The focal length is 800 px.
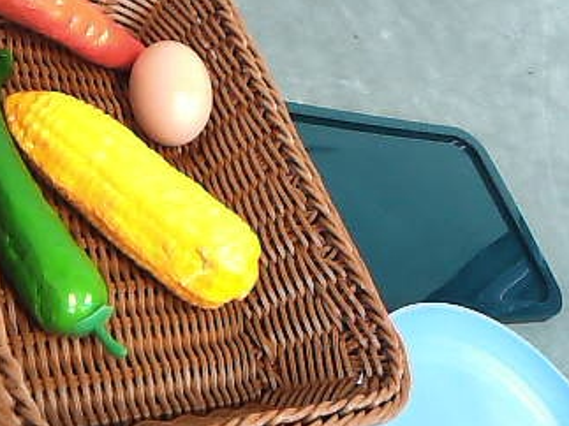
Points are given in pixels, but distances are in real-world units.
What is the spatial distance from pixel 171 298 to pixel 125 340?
0.04m

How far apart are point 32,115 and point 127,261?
80 mm

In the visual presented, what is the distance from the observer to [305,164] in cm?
41.1

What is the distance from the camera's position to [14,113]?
0.36 meters

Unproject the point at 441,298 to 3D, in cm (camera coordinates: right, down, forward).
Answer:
(9.9, 5.5, 51.7)

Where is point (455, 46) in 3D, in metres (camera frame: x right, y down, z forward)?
(0.150, -0.147, 0.752)

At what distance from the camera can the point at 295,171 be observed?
409mm

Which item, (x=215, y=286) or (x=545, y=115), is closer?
(x=215, y=286)

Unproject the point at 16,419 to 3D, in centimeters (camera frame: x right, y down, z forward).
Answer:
(-8.6, 6.6, 24.6)

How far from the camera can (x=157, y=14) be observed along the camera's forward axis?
0.48 meters

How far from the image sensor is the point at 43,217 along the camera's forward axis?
0.32 m

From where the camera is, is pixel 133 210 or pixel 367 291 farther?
pixel 367 291

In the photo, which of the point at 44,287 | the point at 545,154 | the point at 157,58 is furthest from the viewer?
the point at 545,154

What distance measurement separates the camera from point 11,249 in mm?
317

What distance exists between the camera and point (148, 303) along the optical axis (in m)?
0.37

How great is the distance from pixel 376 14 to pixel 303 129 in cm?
20.1

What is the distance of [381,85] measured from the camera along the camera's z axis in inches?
25.14

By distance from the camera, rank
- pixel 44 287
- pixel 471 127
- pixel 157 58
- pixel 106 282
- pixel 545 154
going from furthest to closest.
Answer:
pixel 545 154, pixel 471 127, pixel 157 58, pixel 106 282, pixel 44 287

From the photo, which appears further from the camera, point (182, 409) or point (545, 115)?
point (545, 115)

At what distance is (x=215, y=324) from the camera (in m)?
0.39

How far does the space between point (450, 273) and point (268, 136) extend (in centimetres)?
18.4

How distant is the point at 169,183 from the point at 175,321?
0.217 feet

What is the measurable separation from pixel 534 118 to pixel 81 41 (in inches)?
18.46
